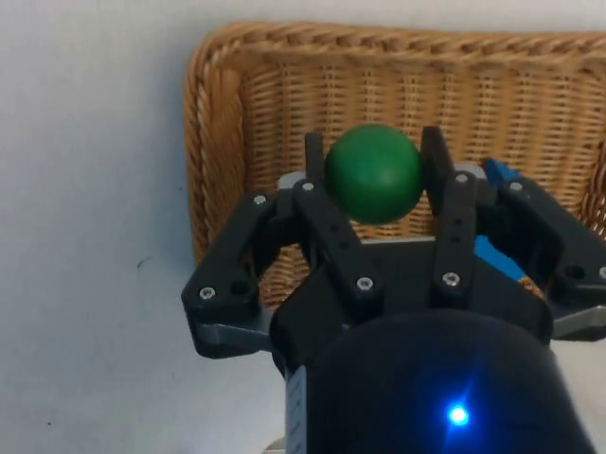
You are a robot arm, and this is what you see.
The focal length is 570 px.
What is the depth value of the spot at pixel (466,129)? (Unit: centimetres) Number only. 36.8
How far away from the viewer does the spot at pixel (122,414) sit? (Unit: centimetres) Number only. 52.5
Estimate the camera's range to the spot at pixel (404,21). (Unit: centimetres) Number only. 34.0
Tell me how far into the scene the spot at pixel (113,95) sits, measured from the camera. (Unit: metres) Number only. 0.353
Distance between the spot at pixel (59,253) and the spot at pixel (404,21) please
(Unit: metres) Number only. 0.284
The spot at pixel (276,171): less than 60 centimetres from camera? Yes
